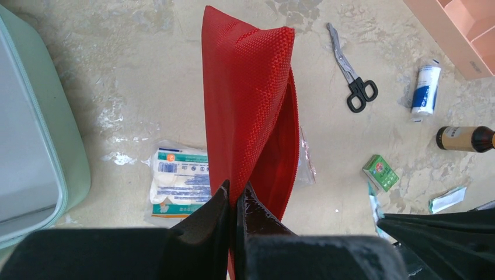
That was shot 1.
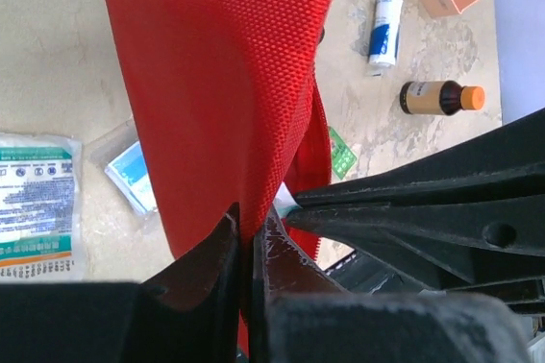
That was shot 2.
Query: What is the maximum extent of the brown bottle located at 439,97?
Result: 10.6 cm
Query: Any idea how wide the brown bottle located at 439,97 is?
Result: 4.3 cm
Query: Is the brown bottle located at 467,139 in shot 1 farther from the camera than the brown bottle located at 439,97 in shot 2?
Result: no
